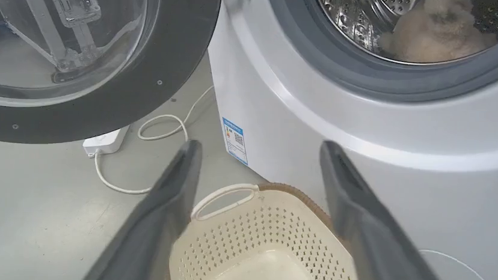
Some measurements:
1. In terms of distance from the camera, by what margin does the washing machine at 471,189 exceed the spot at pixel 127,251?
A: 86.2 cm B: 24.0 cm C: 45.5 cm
B
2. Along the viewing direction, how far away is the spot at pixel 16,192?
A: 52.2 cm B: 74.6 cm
B
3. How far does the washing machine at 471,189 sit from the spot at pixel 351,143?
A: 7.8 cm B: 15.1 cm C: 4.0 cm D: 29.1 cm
B
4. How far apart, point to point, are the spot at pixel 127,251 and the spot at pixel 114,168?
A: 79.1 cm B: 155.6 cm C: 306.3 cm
A
